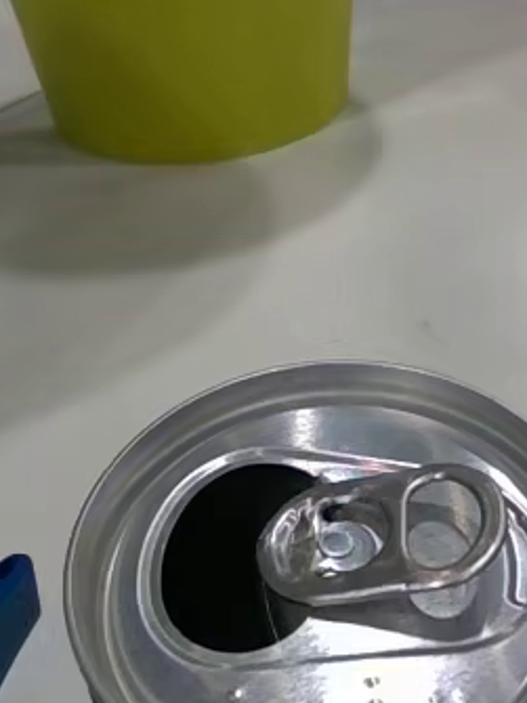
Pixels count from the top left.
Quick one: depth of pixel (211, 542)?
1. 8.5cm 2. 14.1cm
1
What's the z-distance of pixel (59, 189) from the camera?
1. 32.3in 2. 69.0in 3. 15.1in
3
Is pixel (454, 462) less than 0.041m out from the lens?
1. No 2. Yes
1
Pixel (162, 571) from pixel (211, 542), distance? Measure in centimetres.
0.6cm
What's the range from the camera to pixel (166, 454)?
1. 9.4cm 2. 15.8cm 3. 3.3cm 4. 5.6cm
1
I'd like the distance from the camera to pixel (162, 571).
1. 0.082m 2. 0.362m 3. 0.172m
1
